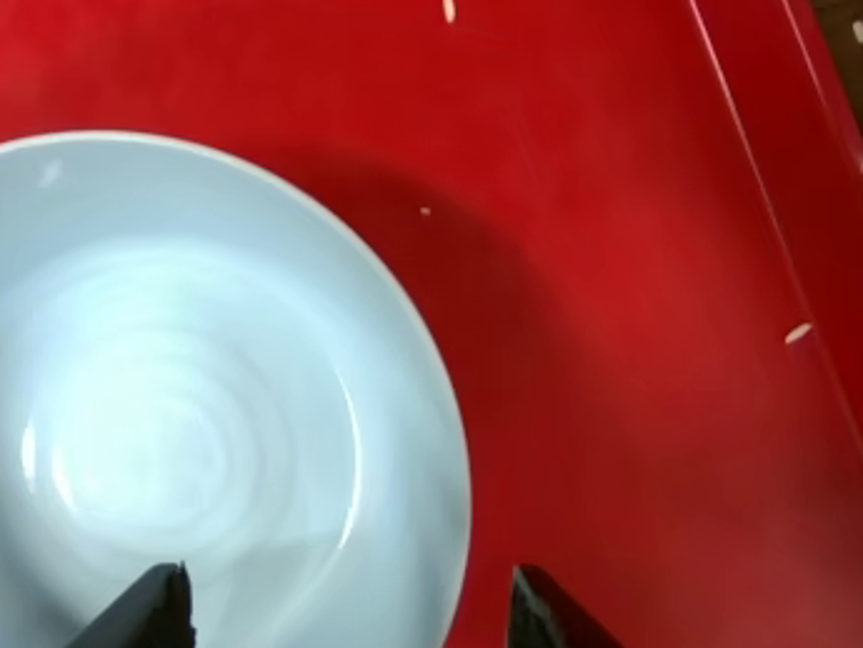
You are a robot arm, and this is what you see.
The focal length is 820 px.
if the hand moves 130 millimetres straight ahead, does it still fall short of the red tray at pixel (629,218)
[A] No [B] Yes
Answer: A
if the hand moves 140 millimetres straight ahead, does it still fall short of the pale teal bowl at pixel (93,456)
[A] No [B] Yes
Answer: A
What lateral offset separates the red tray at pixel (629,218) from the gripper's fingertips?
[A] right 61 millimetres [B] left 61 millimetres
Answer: A
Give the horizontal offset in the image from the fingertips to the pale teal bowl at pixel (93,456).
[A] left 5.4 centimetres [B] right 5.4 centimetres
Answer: A
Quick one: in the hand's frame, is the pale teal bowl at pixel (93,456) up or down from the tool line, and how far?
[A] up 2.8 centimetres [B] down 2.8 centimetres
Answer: B
